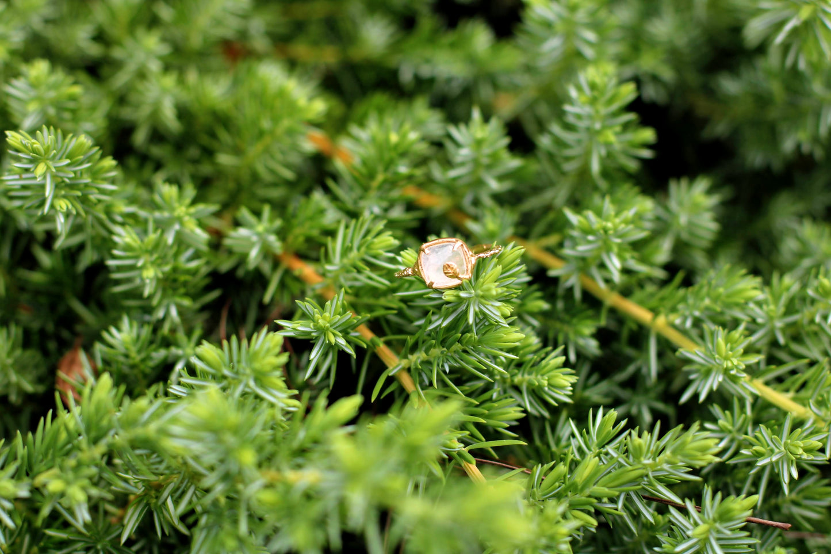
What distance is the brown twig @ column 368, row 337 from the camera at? Approximately 13.6 cm.
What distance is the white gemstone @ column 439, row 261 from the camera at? Approximately 12.8 cm.
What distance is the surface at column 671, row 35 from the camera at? Approximately 18.5 cm.
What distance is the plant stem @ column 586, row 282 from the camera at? Approximately 15.5 cm.
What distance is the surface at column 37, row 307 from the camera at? Approximately 15.9 cm.
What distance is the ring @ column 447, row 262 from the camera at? Approximately 12.7 cm.
